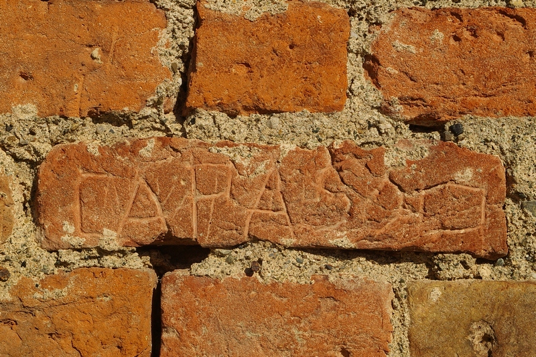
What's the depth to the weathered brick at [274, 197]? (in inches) 19.3
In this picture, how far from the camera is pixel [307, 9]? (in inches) 19.7
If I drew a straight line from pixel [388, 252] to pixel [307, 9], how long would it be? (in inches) 5.9
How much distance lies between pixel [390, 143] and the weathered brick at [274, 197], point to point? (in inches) 3.0
